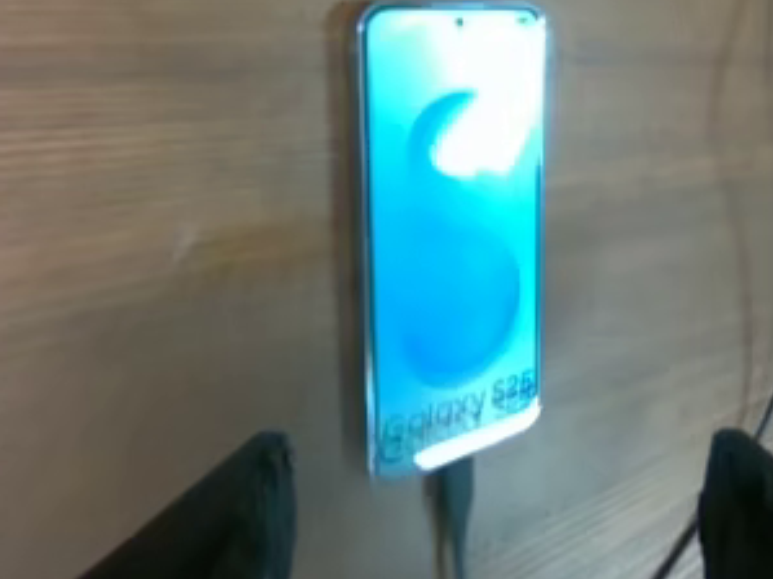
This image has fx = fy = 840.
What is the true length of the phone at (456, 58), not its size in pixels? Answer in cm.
14.5 centimetres

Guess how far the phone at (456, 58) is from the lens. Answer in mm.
251 millimetres

